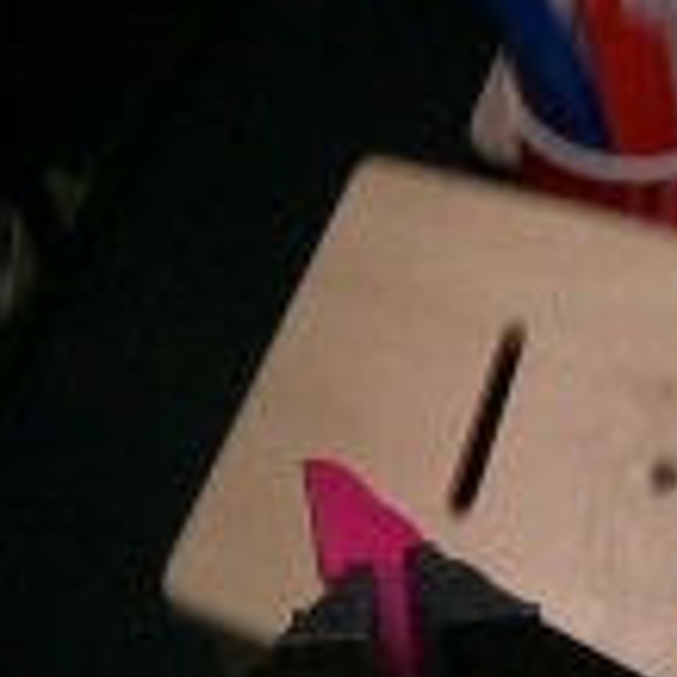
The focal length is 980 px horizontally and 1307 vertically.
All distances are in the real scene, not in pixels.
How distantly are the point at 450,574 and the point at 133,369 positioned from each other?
1.218 feet

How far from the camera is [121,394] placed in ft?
1.550

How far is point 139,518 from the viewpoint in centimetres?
42.7

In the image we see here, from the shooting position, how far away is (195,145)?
1.870 ft

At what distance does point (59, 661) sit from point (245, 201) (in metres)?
0.218

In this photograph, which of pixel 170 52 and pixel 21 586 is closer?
pixel 21 586

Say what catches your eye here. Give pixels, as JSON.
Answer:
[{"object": "dough", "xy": [363, 524]}]

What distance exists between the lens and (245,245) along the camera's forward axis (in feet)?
1.687

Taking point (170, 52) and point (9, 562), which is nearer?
point (9, 562)

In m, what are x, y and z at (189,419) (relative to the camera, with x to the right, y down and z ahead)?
(-0.069, 0.029, 0.454)

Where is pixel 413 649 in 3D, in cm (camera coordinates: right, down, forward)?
(1.0, 3.2, 13.2)

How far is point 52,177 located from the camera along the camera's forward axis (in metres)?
0.527

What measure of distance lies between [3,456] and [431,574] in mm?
377

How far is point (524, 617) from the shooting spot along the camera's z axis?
0.363 feet

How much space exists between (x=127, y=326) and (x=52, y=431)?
2.23 inches

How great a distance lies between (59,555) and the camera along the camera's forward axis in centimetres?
42.4

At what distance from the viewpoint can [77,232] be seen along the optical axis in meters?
0.532
